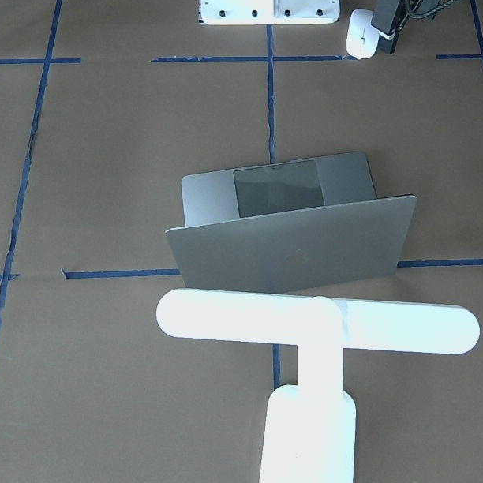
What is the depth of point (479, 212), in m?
0.888
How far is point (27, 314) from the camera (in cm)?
79.0
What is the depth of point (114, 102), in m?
0.947
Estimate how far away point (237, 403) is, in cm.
75.5
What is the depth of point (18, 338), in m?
0.780
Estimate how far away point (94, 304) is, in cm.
80.7
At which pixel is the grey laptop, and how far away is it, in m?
(309, 224), 0.665 m
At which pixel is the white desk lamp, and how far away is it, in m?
(309, 429), 0.422 m
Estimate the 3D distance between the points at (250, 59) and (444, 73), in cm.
35.9
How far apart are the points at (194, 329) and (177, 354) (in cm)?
34.7
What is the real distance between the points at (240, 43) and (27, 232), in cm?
49.0
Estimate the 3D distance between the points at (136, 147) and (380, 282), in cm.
46.0
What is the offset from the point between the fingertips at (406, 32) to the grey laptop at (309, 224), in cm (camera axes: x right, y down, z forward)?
-12.3, 24.4, -3.1
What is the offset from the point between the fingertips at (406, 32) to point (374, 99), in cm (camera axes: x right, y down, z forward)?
-0.8, 3.2, 27.6
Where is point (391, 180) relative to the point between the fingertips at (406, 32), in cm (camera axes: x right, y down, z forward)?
1.3, 17.9, 21.2
